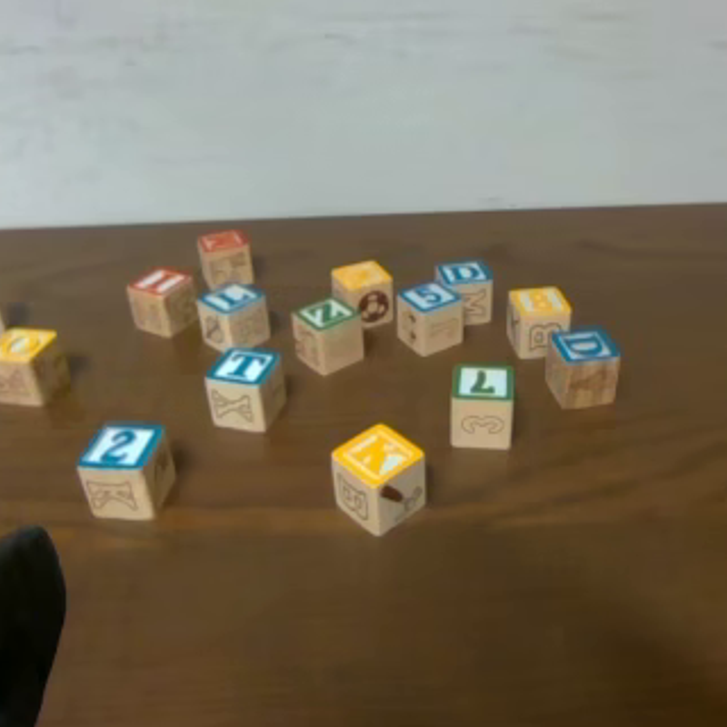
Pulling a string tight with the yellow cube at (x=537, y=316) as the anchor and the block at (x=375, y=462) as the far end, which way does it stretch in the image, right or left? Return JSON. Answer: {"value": "left"}
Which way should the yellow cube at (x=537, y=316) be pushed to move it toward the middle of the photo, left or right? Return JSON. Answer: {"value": "left"}
